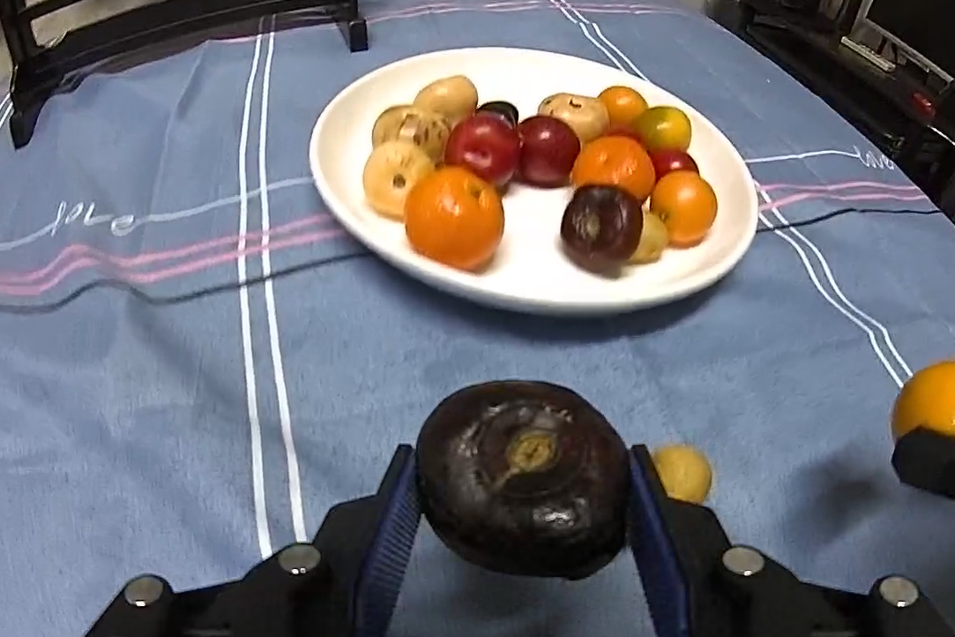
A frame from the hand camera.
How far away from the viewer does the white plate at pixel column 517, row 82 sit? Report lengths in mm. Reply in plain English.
Measured from the camera, the white plate at pixel column 517, row 82 is 367 millimetres away.
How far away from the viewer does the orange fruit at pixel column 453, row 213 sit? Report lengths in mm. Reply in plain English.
Measured from the camera, the orange fruit at pixel column 453, row 213 is 228 millimetres away.
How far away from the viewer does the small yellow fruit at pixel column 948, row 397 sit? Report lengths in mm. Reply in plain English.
Measured from the camera, the small yellow fruit at pixel column 948, row 397 is 124 millimetres away.
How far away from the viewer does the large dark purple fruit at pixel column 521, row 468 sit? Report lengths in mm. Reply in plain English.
Measured from the camera, the large dark purple fruit at pixel column 521, row 468 is 103 millimetres away.
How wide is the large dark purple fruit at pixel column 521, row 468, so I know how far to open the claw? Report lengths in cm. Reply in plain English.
The estimated width of the large dark purple fruit at pixel column 521, row 468 is 4.3 centimetres.
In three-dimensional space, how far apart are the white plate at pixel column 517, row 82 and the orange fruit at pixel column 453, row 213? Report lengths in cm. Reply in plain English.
The white plate at pixel column 517, row 82 and the orange fruit at pixel column 453, row 213 are 19.0 centimetres apart.
